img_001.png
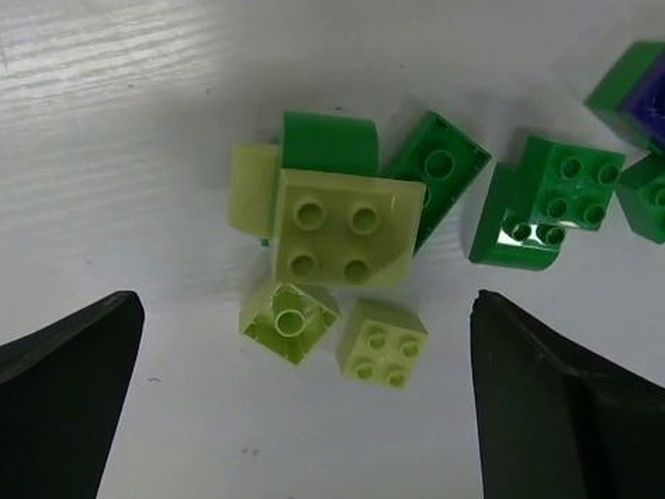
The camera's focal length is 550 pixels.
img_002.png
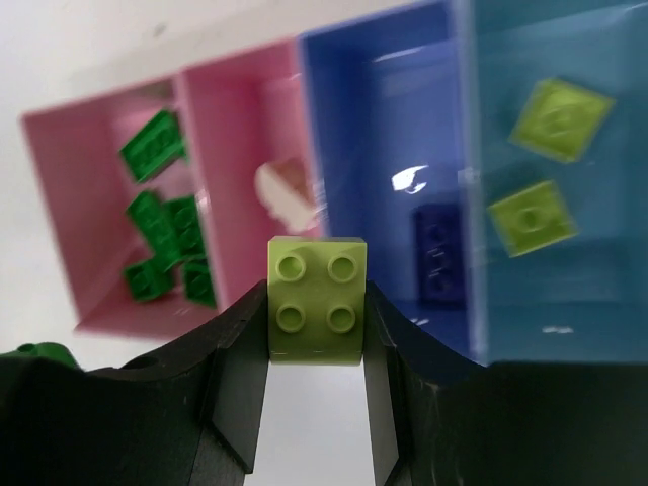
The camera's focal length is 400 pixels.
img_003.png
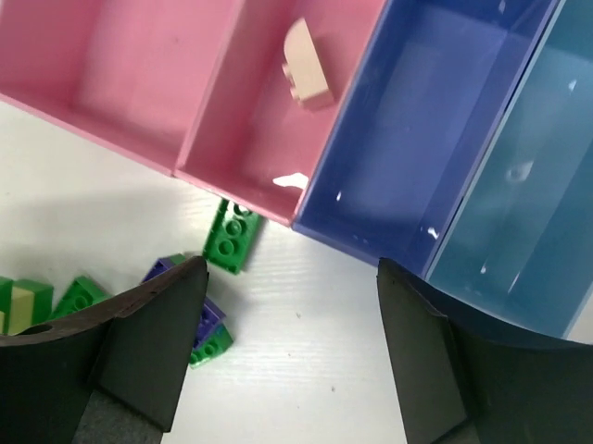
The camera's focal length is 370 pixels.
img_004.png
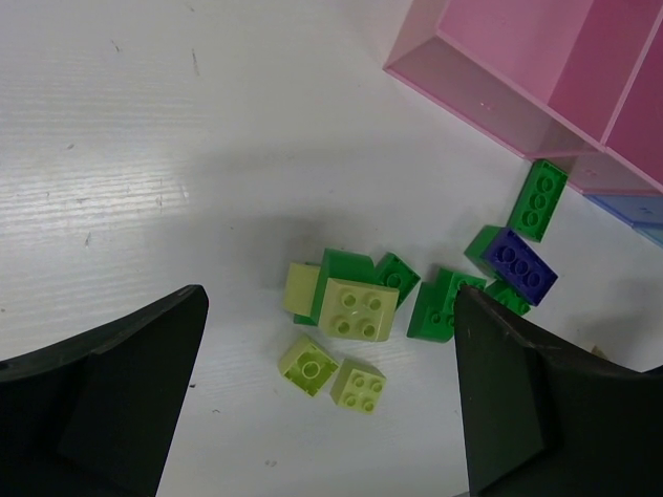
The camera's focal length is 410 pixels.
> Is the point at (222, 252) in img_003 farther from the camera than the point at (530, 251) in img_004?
No.
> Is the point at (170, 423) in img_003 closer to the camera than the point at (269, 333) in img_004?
Yes.
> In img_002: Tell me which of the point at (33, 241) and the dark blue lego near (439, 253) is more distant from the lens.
The point at (33, 241).
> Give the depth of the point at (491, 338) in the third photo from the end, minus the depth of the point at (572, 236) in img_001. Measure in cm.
-4.8 centimeters.
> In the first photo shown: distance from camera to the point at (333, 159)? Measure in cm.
17.5 centimeters.
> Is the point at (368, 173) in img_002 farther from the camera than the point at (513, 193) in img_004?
No.
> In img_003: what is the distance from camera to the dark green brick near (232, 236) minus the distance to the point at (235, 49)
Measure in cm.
6.4 centimeters.
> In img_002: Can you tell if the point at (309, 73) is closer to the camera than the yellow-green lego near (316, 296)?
No.
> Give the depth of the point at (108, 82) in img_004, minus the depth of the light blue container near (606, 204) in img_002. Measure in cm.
3.9 centimeters.
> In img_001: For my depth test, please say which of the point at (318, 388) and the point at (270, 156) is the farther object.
The point at (318, 388).
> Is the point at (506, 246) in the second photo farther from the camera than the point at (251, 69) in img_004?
No.
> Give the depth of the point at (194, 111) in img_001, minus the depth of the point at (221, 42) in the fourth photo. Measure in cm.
-5.0 centimeters.
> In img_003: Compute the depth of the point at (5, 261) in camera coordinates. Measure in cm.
32.0 centimeters.
